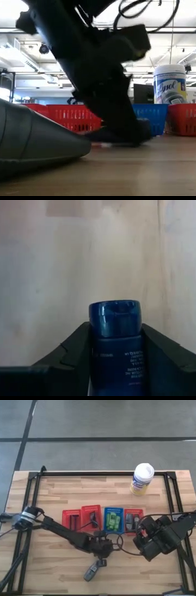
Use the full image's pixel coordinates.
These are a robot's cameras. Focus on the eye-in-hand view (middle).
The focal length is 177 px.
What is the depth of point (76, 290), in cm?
12.3
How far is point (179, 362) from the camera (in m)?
0.061
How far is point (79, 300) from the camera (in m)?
0.121
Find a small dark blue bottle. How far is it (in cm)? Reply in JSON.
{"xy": [114, 317], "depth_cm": 8.7}
